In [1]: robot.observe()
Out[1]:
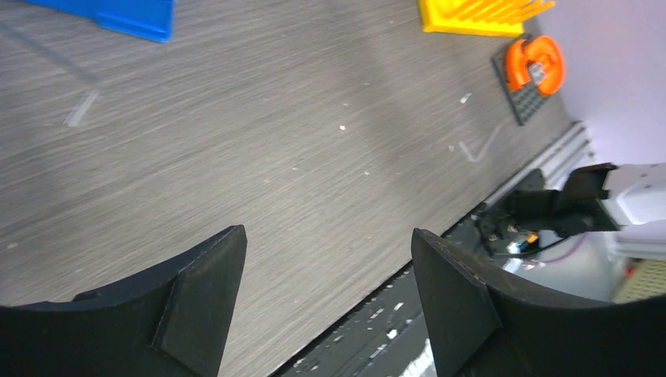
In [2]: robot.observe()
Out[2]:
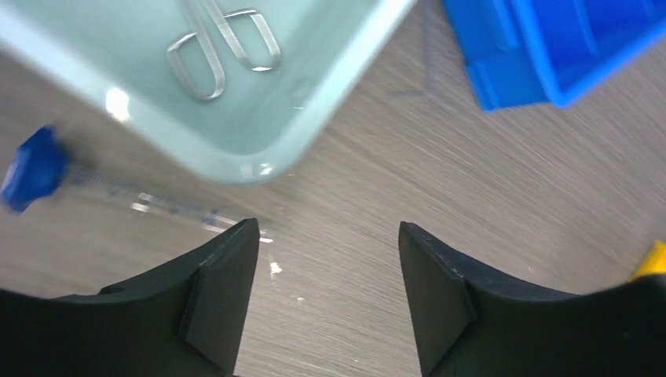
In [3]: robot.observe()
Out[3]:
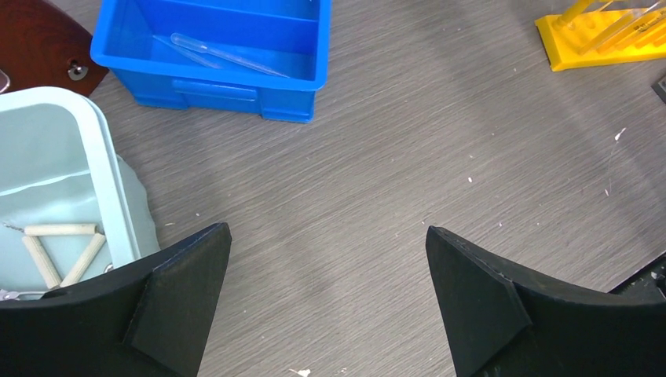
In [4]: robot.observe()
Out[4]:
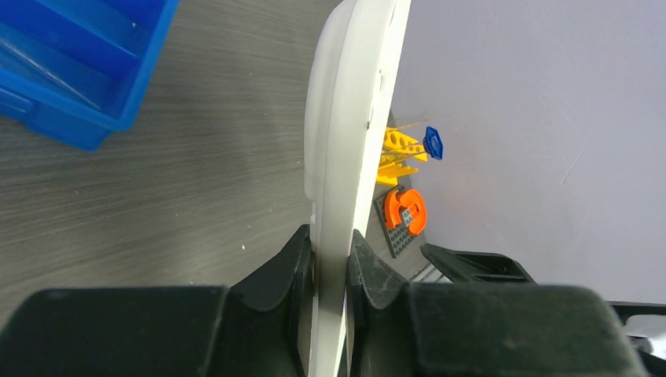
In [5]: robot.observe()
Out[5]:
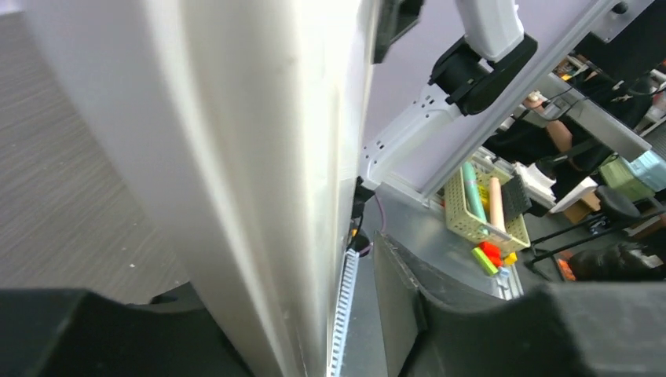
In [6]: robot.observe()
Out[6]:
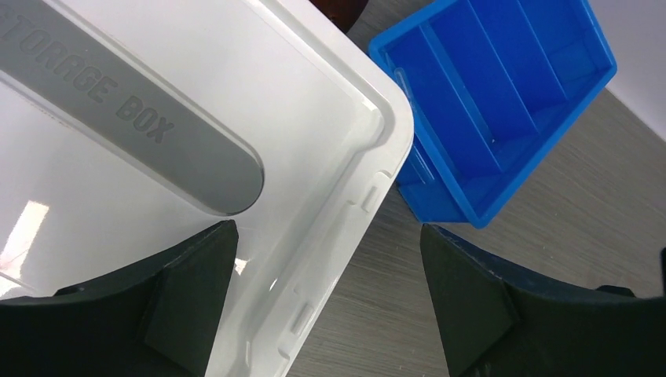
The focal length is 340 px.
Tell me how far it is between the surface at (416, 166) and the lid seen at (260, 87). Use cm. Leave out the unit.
19.7

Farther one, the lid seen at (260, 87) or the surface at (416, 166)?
surface at (416, 166)

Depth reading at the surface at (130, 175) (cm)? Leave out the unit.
14.0

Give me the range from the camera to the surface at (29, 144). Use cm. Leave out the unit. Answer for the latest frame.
12.7

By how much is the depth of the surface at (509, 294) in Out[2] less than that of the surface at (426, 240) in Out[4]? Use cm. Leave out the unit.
80.6

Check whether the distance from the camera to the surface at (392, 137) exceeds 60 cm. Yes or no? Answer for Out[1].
No

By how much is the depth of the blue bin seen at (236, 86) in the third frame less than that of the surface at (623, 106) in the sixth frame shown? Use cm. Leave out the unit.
30.3

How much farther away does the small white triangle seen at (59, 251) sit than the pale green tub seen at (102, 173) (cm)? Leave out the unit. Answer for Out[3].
11.3

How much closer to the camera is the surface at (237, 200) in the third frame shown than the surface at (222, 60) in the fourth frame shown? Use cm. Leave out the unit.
12.5

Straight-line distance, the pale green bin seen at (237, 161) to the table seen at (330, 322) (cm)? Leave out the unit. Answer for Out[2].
23.1

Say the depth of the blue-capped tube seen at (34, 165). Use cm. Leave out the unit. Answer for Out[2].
19.7

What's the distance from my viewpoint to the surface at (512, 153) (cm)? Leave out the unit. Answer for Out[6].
39.5

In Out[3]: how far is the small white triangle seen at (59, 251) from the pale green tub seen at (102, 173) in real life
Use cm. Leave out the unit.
17.7

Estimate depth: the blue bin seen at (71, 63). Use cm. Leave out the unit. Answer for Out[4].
33.0

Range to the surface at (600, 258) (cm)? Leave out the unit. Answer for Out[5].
266.7

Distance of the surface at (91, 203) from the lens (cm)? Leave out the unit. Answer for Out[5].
48.7

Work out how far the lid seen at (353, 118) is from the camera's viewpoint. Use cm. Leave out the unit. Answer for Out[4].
8.5

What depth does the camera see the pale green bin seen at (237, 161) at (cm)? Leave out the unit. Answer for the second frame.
13.6

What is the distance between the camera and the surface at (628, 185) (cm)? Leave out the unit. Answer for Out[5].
341.9

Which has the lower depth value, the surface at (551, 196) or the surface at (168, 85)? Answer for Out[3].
surface at (168, 85)

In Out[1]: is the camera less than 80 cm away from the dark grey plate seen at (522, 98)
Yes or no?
Yes

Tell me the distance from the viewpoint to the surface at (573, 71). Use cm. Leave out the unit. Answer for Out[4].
64.1

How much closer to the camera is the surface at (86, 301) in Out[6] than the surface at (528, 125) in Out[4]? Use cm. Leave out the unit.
63.9

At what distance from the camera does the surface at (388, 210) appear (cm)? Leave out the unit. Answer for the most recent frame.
37.4

